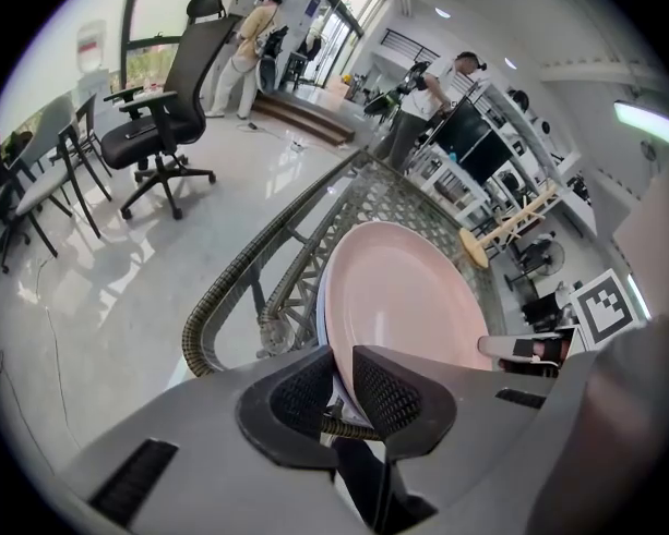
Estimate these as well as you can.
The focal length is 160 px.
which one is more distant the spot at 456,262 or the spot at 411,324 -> spot at 456,262
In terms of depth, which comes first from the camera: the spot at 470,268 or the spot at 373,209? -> spot at 373,209
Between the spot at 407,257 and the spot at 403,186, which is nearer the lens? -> spot at 407,257
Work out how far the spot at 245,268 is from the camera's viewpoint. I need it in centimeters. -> 15.7
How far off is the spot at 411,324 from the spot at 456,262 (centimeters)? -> 33.2
